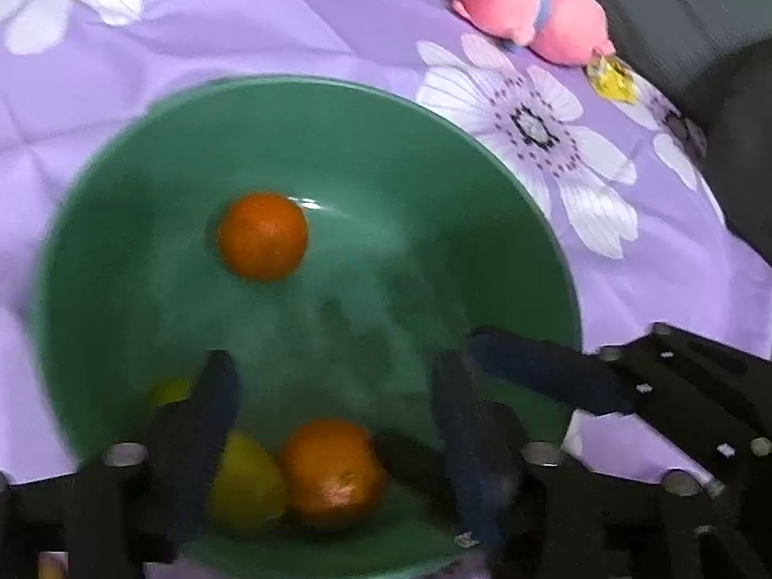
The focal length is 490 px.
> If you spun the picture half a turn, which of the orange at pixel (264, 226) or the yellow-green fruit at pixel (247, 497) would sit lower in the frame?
the orange
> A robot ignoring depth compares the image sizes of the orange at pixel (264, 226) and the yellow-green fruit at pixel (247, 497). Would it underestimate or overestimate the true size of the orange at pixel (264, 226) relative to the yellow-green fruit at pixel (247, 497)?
underestimate
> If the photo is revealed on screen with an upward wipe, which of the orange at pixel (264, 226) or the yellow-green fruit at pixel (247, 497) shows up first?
the yellow-green fruit
